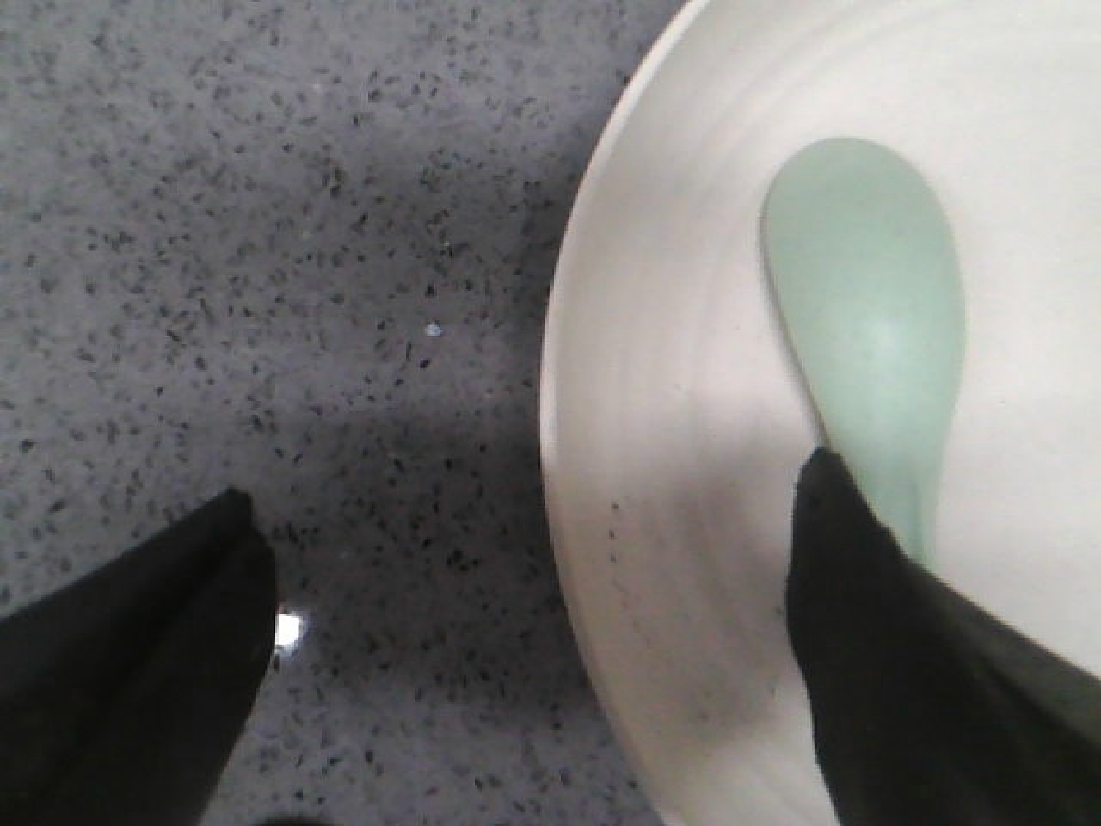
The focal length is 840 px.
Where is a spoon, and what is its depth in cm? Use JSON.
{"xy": [857, 240], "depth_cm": 16.1}
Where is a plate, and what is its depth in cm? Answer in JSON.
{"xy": [678, 422], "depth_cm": 16.7}
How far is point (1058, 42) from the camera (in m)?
0.178
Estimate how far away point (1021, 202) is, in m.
0.177
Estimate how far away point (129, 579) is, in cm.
8.1
